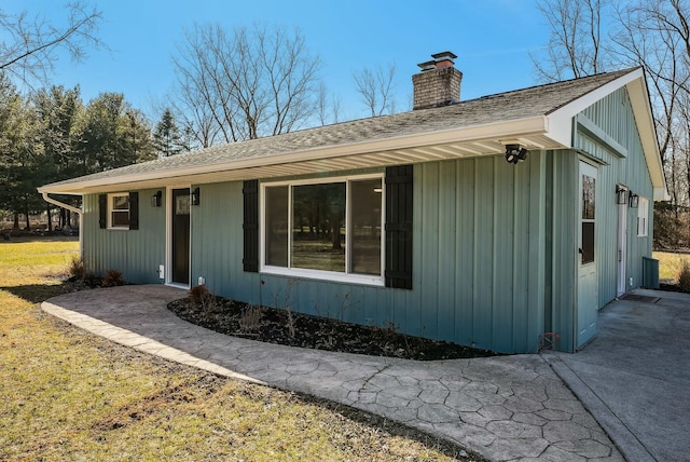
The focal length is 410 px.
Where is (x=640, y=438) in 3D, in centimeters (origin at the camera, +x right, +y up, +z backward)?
(181, -127, -251)

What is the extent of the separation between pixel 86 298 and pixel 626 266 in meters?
9.66

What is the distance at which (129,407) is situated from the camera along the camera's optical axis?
9.62 ft

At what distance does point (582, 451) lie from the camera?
93.0 inches

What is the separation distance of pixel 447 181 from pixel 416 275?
1.15 meters

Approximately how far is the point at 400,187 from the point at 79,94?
29154 mm

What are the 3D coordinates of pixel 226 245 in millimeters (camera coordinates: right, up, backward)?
(-2045, -252, -7121)

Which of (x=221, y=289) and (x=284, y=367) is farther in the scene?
(x=221, y=289)

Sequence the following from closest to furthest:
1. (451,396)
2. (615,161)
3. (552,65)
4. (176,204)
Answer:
(451,396)
(615,161)
(176,204)
(552,65)

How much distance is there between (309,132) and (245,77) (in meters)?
16.5

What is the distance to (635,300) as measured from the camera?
23.0 feet

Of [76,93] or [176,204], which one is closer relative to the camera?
[176,204]

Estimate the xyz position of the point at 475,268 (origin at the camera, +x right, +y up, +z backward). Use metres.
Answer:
(1.40, -0.40, -4.41)

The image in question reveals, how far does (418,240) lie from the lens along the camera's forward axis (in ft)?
15.9

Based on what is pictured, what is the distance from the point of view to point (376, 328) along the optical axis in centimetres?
495

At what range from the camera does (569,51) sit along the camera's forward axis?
19.4 metres

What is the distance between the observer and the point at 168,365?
379 cm

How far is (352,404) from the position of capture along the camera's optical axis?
2957mm

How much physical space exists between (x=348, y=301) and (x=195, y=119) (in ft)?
71.9

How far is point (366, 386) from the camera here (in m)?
3.26

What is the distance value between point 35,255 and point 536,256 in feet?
54.9

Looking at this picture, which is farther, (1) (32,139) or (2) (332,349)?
(1) (32,139)

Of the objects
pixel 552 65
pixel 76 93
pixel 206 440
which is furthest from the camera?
pixel 76 93
